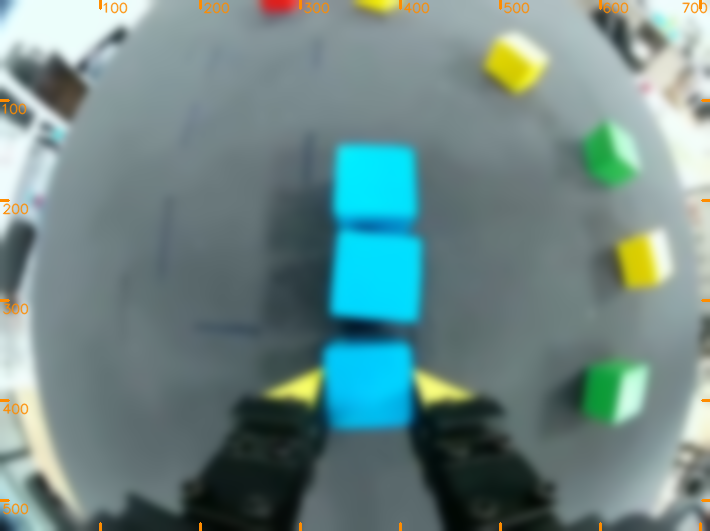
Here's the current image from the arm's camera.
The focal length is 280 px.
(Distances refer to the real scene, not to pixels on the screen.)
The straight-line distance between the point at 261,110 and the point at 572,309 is 8 inches.
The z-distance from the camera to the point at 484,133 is 5 inches.
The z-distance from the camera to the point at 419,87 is 6 inches.
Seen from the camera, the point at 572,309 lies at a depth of 5 inches.
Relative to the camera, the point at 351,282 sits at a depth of 4 inches.
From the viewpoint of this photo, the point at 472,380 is 5 inches away.
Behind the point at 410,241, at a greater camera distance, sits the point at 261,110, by 2 inches.
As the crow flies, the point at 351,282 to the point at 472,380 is 3 inches.
